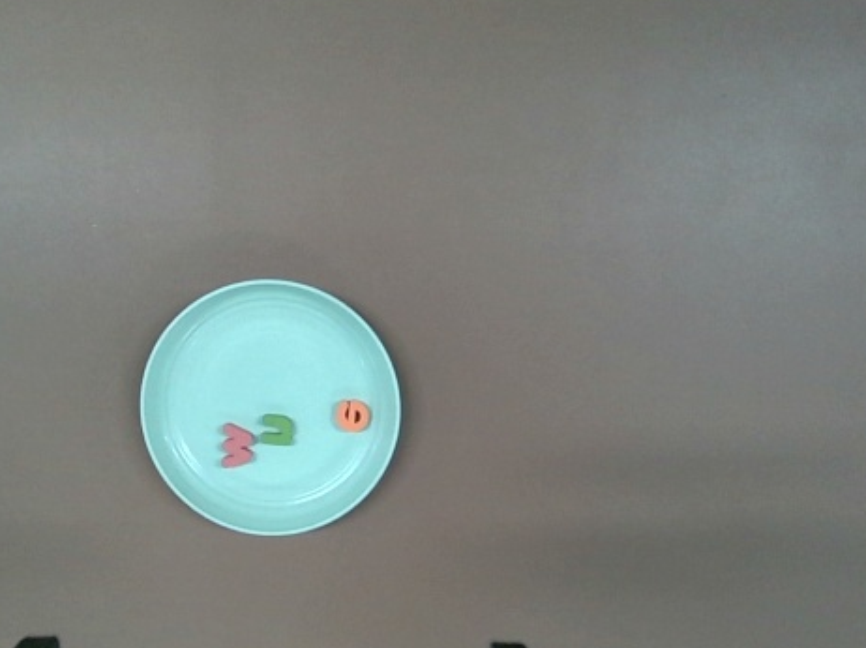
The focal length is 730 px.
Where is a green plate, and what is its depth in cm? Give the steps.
Location: (268, 336)
Edges: (142, 393), (399, 422)
Span in the image = sqrt((399 - 142)^2 + (422 - 393)^2) = 259 px
Physical span: about 19.8 cm
Distance = focal length * physical span / span in the image = 730 * 19.8 / 259 = 55.8 cm
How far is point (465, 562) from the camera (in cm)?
59.4
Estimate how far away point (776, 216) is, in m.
0.540
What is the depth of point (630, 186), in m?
0.541
